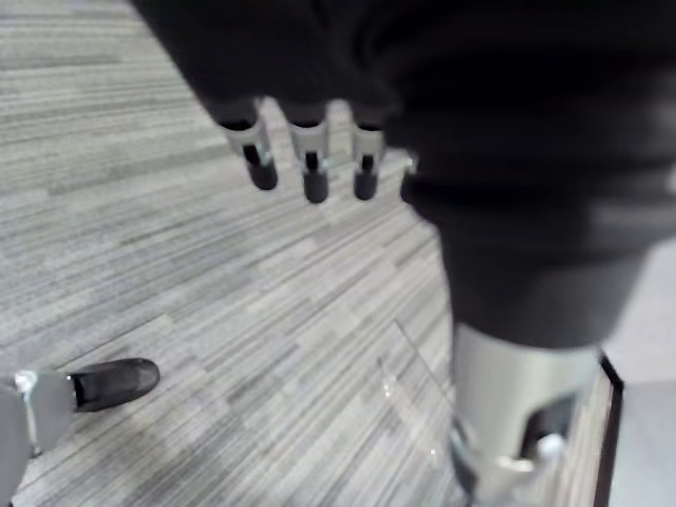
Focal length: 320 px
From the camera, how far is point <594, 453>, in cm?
123.7 centimetres
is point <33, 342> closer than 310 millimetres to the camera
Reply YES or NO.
NO
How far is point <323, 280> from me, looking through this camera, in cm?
79.9 centimetres
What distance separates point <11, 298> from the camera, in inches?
18.1 inches
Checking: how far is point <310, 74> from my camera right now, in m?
0.065 metres
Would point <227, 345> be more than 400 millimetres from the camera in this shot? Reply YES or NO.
YES
